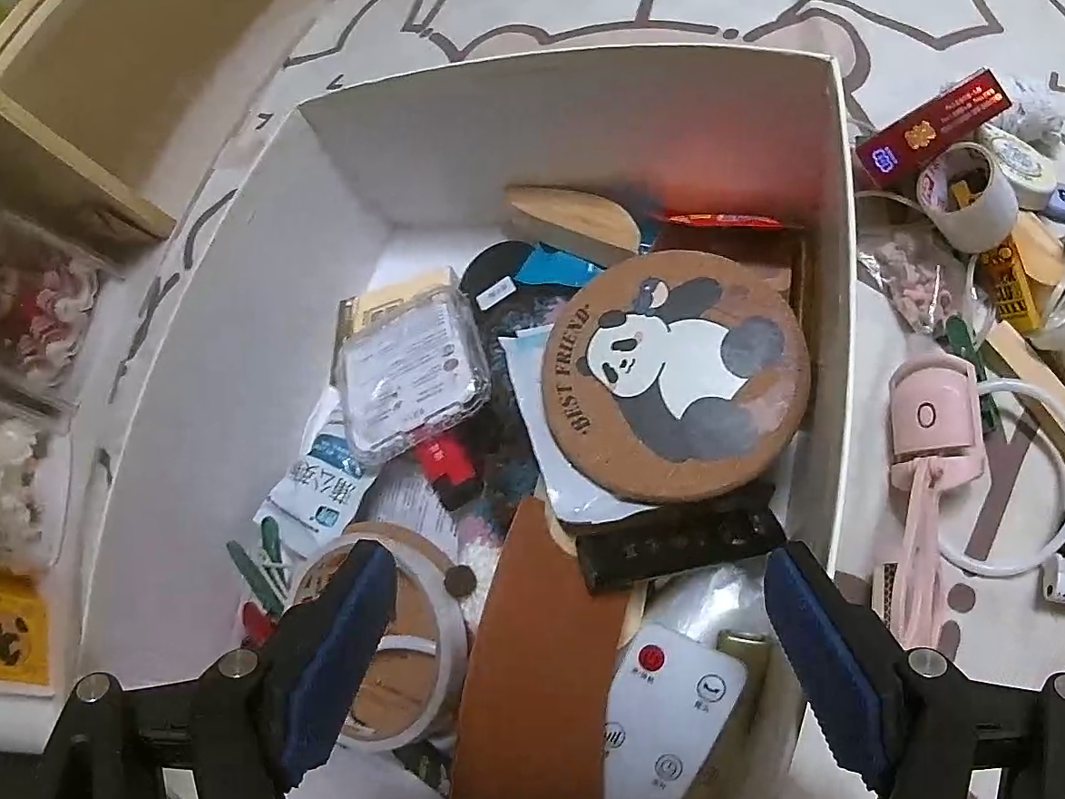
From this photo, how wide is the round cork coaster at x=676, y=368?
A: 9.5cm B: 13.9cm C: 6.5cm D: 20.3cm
A: 9.5cm
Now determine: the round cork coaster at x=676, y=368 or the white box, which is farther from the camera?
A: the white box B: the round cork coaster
A: the white box
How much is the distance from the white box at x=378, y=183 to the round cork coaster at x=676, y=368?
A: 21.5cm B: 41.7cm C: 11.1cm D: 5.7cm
A: 21.5cm
